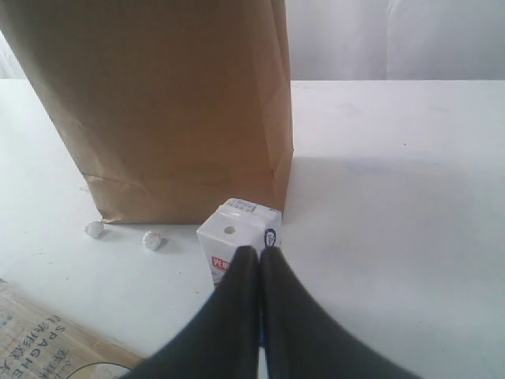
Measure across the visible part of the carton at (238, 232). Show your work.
Physical span ≈ 6.0 cm
Edges: (204, 254), (276, 209)
Apparent span = √((276 − 204)² + (254 − 209)²) = 85 px
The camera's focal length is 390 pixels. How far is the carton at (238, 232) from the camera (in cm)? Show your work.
Depth = focal length × physical span ÷ apparent span = 390 × 6.0 ÷ 85 = 27.5 cm
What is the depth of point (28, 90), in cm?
87.4
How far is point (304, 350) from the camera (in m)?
0.066
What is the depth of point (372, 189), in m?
0.428
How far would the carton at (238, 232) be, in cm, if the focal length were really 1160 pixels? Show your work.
Depth = focal length × physical span ÷ apparent span = 1160 × 6.0 ÷ 85 = 81.9 cm
